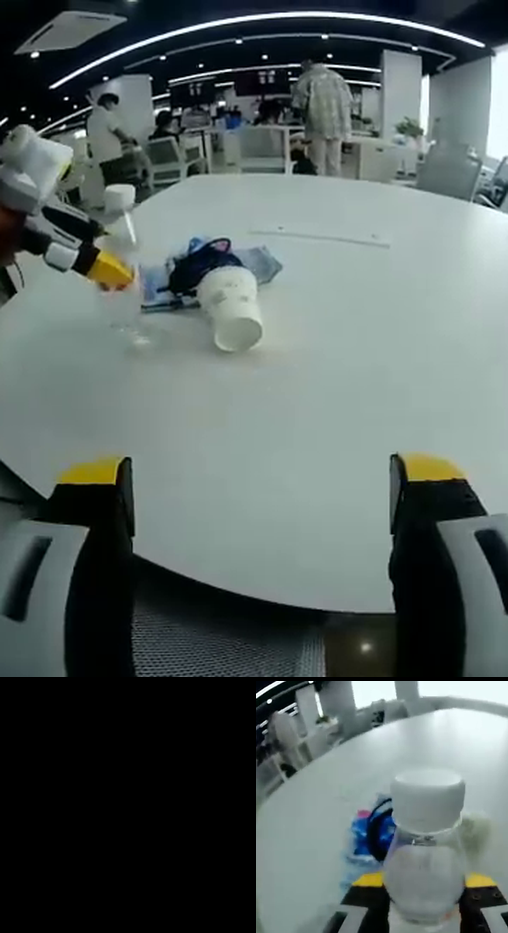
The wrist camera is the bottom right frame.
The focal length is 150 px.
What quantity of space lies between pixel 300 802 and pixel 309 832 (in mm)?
193

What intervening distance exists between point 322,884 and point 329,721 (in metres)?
3.266

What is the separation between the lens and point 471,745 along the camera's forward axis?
48.4 cm

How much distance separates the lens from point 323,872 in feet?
0.839

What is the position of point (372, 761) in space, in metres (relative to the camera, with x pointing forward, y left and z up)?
(0.547, 0.043, 0.176)

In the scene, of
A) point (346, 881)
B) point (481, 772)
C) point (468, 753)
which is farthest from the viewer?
point (468, 753)

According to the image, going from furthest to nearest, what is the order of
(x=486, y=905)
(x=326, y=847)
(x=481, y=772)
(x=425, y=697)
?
(x=425, y=697)
(x=481, y=772)
(x=326, y=847)
(x=486, y=905)

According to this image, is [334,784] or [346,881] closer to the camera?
[346,881]

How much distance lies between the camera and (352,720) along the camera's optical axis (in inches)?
79.40

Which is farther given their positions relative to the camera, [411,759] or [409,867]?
[411,759]

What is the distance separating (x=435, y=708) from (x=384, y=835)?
267.2 centimetres

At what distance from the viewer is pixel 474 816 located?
0.189 metres

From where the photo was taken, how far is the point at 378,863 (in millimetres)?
223

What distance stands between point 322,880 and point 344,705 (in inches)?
204.73

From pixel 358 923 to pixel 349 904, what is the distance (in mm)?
17

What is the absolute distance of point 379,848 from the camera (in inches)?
8.86

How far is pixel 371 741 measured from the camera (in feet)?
2.520

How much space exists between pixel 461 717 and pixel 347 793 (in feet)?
3.765

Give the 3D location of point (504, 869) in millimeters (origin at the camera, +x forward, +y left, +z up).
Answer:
(153, -189, -103)

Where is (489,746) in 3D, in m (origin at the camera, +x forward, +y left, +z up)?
(0.460, -0.440, 0.278)

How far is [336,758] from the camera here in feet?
2.317

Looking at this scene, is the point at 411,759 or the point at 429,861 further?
the point at 411,759

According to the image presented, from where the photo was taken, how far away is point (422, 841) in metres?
0.075
